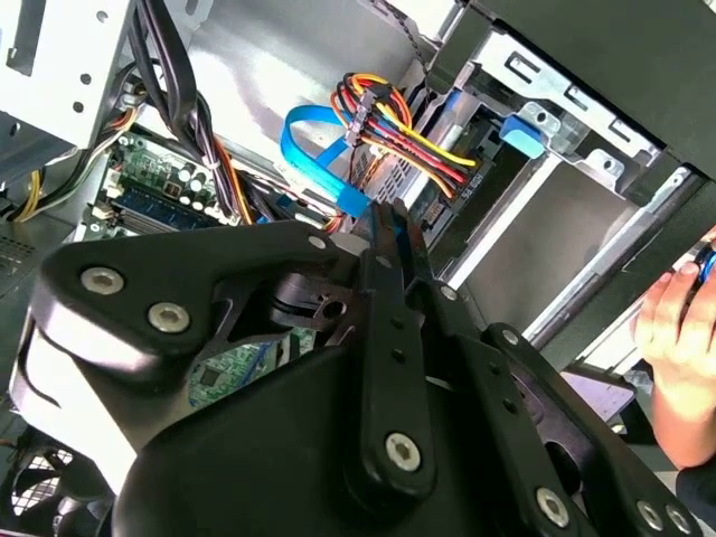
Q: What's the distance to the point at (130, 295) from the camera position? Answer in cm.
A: 7.3 cm.
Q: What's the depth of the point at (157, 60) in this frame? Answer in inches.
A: 7.7 in.
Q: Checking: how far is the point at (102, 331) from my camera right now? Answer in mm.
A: 67 mm.
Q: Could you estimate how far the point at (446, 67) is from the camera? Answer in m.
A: 0.140 m.
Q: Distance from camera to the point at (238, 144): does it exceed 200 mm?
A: Yes.
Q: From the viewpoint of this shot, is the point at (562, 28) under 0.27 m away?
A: Yes.
